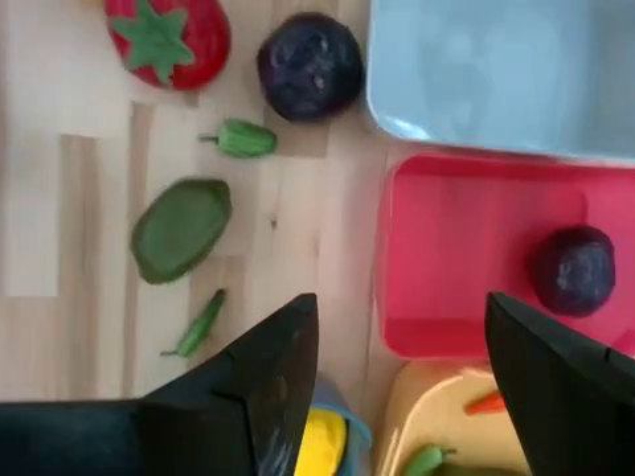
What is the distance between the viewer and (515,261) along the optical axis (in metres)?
0.321

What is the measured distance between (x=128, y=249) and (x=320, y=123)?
6.27 inches

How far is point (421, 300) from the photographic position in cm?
32.2

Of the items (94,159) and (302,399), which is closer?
(302,399)

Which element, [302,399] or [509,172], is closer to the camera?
[302,399]

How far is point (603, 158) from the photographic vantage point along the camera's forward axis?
233 millimetres

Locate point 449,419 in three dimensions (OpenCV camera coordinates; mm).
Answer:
(105, 145, 330)

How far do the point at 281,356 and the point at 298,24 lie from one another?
224 mm

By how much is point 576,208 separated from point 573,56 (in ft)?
0.377

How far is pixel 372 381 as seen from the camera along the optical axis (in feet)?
1.081

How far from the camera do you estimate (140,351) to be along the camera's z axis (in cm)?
32.0

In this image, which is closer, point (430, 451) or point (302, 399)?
point (302, 399)

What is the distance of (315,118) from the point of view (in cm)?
26.9

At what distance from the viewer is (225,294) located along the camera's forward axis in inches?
12.50

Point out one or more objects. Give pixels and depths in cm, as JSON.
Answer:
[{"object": "red bin", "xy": [463, 225], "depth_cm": 31.7}, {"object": "purple plum", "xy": [573, 269], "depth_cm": 27.0}]

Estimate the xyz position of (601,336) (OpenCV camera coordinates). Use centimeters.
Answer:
(20.3, 7.1, 28.6)

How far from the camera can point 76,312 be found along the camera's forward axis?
12.42 inches

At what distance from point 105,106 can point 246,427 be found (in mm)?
295
